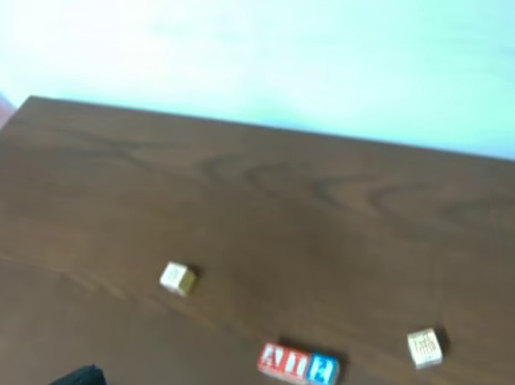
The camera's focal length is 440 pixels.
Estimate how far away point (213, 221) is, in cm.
66.8
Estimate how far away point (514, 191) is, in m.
0.591
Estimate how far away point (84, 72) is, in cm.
87.2
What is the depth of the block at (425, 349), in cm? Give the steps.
True size ≈ 3.7 cm
Endpoints: (420, 332), (430, 365)
Size in the image = √((430 - 420)² + (365 - 332)²) = 34 px
Distance = focal length · true size / size in the image = 440 · 3.7 / 34 = 47.9 cm
